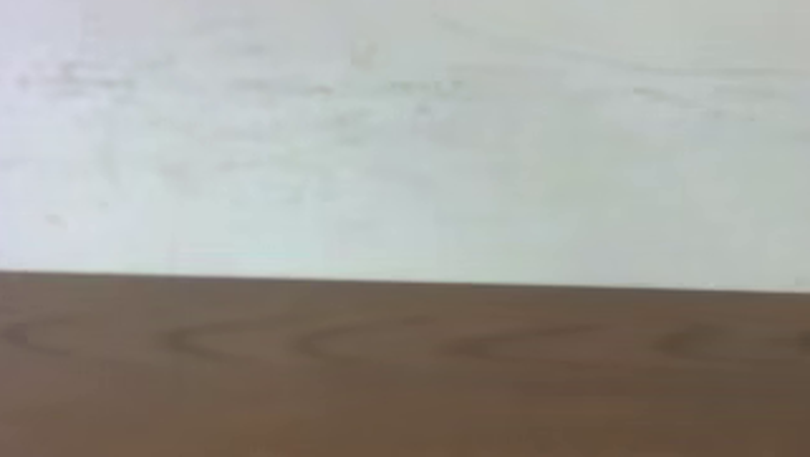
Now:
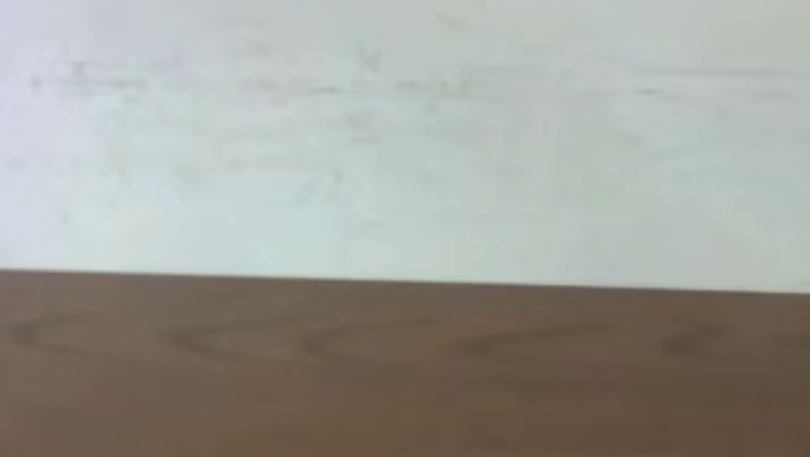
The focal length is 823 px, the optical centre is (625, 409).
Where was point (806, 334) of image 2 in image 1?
[799, 333]
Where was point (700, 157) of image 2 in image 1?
[692, 157]
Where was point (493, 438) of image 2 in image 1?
[486, 438]
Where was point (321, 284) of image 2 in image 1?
[313, 284]
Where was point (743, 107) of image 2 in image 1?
[735, 106]
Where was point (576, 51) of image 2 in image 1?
[568, 51]
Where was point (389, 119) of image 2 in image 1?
[381, 119]
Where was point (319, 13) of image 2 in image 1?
[310, 13]
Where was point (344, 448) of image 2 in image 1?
[336, 448]
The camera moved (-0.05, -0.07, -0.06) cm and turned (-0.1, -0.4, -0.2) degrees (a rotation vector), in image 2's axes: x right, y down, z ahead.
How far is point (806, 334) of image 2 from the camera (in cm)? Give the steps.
In image 1: (799, 333)
Lens distortion: small
Corrected for the turn = (799, 333) rotated by (0.1, 0.4, 0.2) degrees = (805, 332)
Parallax in y = 332 − 334 = -2 px, too small to triangulate
Depth ≈ 55.5 cm
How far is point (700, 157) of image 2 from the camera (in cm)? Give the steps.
In image 1: (692, 157)
Lens distortion: small
Corrected for the turn = (692, 157) rotated by (0.1, 0.4, 0.2) degrees = (699, 156)
Parallax in x = 699 − 700 = -1 px, too small to triangulate
Depth ≈ 56.7 cm
